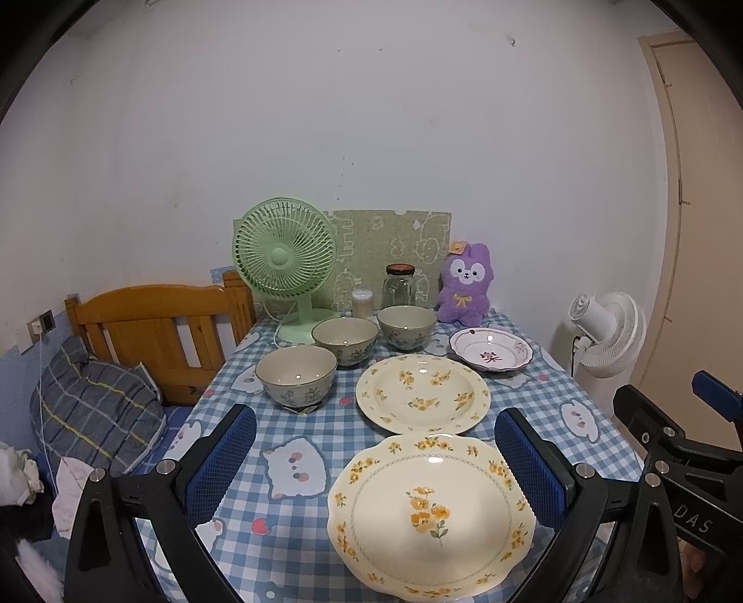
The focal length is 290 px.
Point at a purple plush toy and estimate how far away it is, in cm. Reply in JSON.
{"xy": [464, 283], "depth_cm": 69.0}
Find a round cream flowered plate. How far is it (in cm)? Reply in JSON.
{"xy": [422, 394], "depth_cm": 45.7}
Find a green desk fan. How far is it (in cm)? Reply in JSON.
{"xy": [285, 259], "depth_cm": 51.8}
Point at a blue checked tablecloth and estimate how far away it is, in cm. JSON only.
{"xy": [297, 436], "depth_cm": 37.4}
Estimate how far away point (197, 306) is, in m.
0.740
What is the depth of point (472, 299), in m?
0.689
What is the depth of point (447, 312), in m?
0.718
